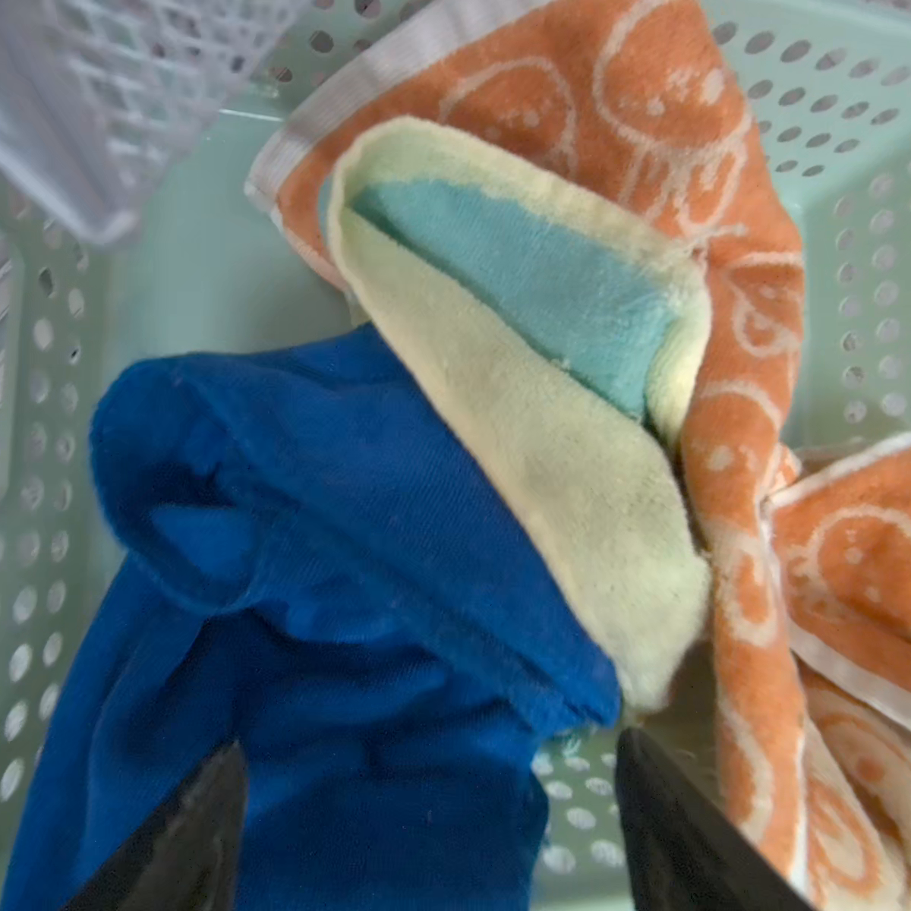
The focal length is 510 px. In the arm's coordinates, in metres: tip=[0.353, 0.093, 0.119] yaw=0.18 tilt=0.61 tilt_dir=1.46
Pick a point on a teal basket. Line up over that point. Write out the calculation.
Teal basket: at (902, 124)
Where the gripper would land: (387, 682)
Error right in the image ≈ 0.199 m
Error up in the image ≈ 0.186 m
Image right, in the arm's axes = (cos(yaw), sin(yaw)) = (cos(0.18), sin(0.18)) = (0.984, 0.179)
Image up, in the arm's axes = (-sin(yaw), cos(yaw)) = (-0.179, 0.984)
Move = error right · image right + error up · image up = 0.199 · (0.984, 0.179) + 0.186 · (-0.179, 0.984) = (0.163, 0.219) m
Target = tip + move = (0.353, 0.093) + (0.163, 0.219) = (0.516, 0.312) m
Length of the move = √(0.163² + 0.219²) = 0.273 m
Lined up before the move (within 0.02 m)? 0.273 ≥ 0.02, so no
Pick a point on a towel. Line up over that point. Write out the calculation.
Towel: at (537, 305)
Where the gripper would land: (387, 682)
Error right in the image ≈ 0.036 m
Error up in the image ≈ 0.097 m
Image right, in the arm's axes = (cos(yaw), sin(yaw)) = (cos(0.18), sin(0.18)) = (0.984, 0.179)
Image up, in the arm's axes = (-sin(yaw), cos(yaw)) = (-0.179, 0.984)
Move = error right · image right + error up · image up = 0.036 · (0.984, 0.179) + 0.097 · (-0.179, 0.984) = (0.018, 0.102) m
Target = tip + move = (0.353, 0.093) + (0.018, 0.102) = (0.371, 0.195) m
Length of the move = √(0.018² + 0.102²) = 0.104 m
Lined up before the move (within 0.02 m)? 0.104 ≥ 0.02, so no
